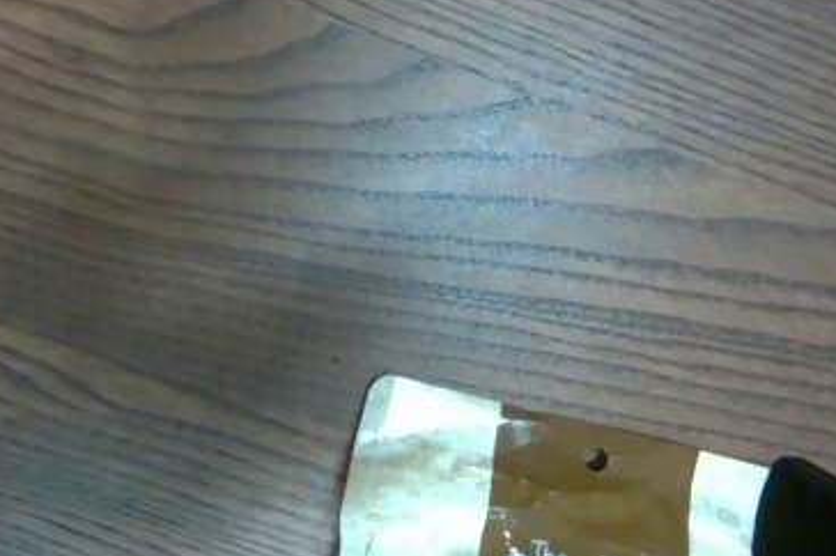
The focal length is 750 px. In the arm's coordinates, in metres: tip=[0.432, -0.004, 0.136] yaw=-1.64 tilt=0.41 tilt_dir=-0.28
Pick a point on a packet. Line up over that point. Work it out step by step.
Packet: pixel (508, 499)
Where the gripper would land: (305, 315)
Gap right in the picture ≈ 0.067 m
Gap up in the picture ≈ -0.061 m
Picture right, in the arm's axes = (cos(yaw), sin(yaw)) = (cos(-1.64), sin(-1.64)) = (-0.069, -0.998)
Picture up, in the arm's axes = (-sin(yaw), cos(yaw)) = (0.998, -0.069)
Move = gap right · picture right + gap up · picture up = 0.067 · (-0.069, -0.998) + (-0.061) · (0.998, -0.069) = (-0.066, -0.063) m
Goal = tip + move = (0.432, -0.004) + (-0.066, -0.063) = (0.366, -0.067) m
Distance to move = √((-0.066)² + (-0.063)²) = 0.091 m
Lined up before the move (within 0.02 m)? 0.091 ≥ 0.02, so no
